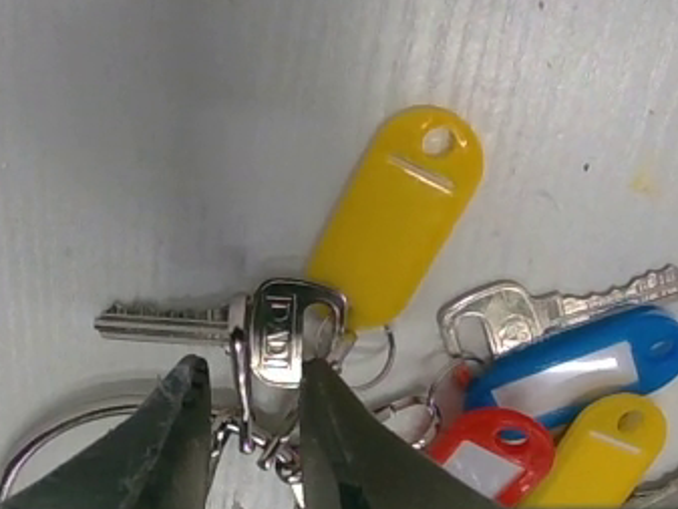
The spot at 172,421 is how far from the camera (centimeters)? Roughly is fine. 10 centimeters
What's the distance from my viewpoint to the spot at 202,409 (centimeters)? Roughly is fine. 13 centimeters
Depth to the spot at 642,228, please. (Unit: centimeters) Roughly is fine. 17 centimeters
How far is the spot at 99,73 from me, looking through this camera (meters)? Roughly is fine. 0.14 meters
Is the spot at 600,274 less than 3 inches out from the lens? No
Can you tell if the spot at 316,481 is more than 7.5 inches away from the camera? No
